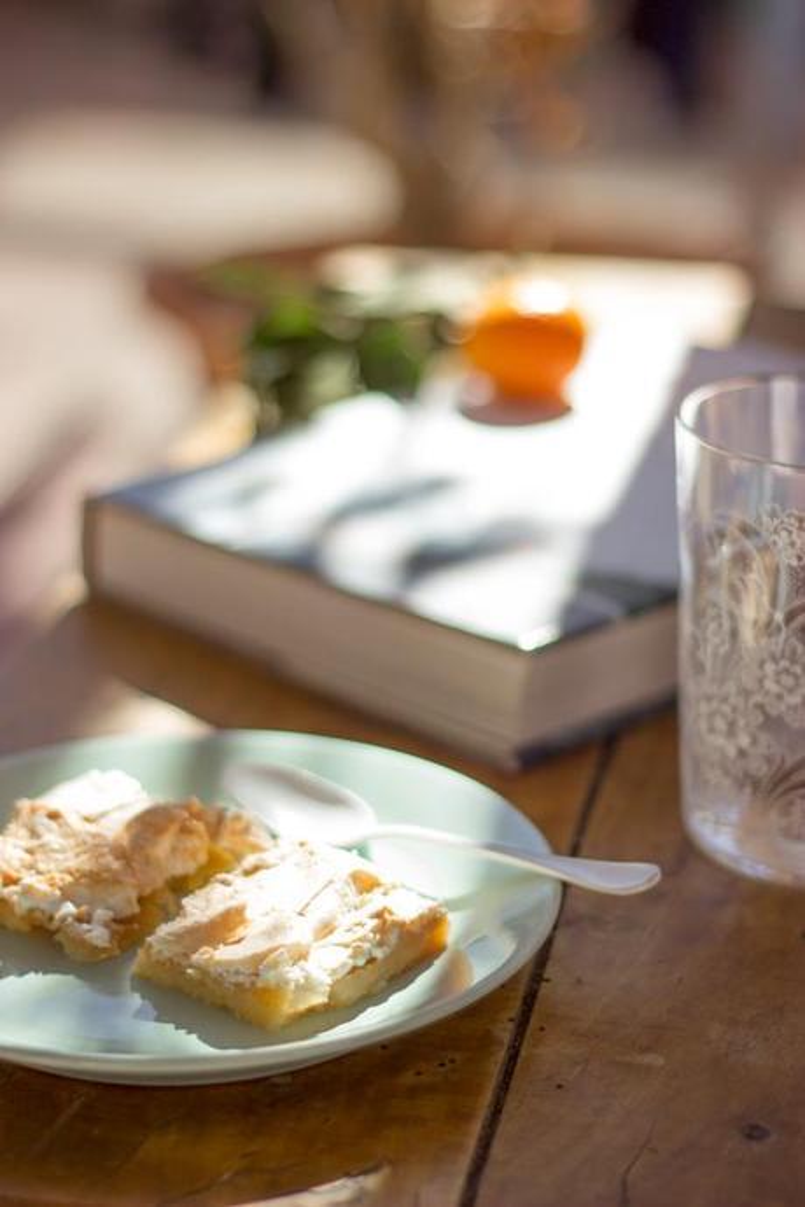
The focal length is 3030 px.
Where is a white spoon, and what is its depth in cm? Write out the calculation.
Location: (361, 823)
Opposite edges: (224, 784), (651, 886)
Span in pixels = sqrt((651 - 224)^2 + (886 - 784)^2) = 439 px
Actual span ≈ 13.8 cm
Depth = focal length * actual span / span in pixels = 3030 * 13.8 / 439 = 95.2 cm
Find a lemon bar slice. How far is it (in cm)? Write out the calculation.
Location: (293, 934)
Opposite edges: (139, 959), (443, 913)
Span in pixels = sqrt((443 - 139)^2 + (959 - 913)^2) = 307 px
Actual span ≈ 8.7 cm
Depth = focal length * actual span / span in pixels = 3030 * 8.7 / 307 = 85.9 cm
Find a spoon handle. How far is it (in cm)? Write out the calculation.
Location: (543, 861)
Opposite edges: (375, 830), (655, 882)
Span in pixels = sqrt((655 - 375)^2 + (882 - 830)^2) = 285 px
Actual span ≈ 8.4 cm
Depth = focal length * actual span / span in pixels = 3030 * 8.4 / 285 = 89.3 cm
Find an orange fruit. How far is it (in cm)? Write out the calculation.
Location: (525, 338)
Opposite edges: (522, 277), (529, 399)
Span in pixels = sqrt((529 - 522)^2 + (399 - 277)^2) = 122 px
Actual span ≈ 5.3 cm
Depth = focal length * actual span / span in pixels = 3030 * 5.3 / 122 = 131.6 cm
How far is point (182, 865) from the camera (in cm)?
89.9
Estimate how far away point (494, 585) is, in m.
1.070
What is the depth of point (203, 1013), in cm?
84.5
